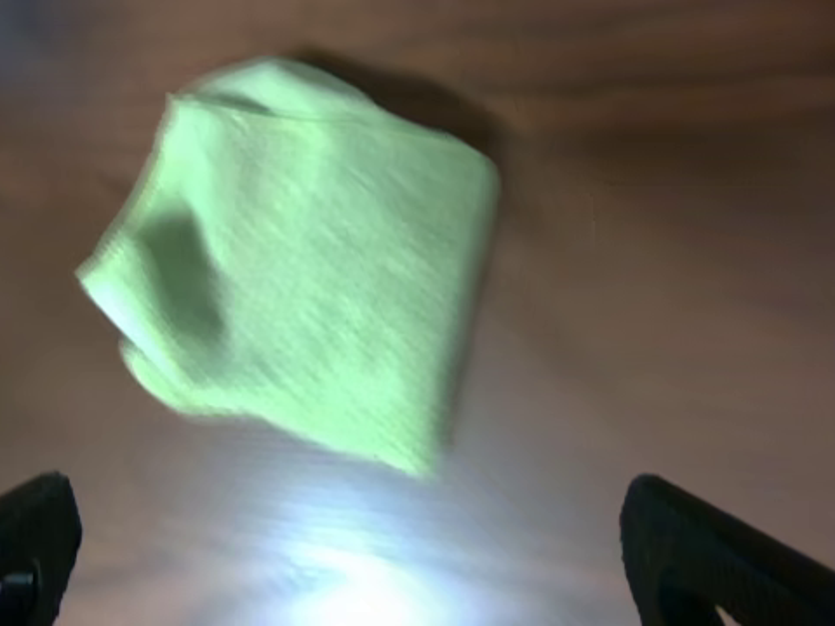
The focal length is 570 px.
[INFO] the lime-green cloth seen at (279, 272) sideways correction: 2.5 centimeters left
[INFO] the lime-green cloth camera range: 22.4 centimeters
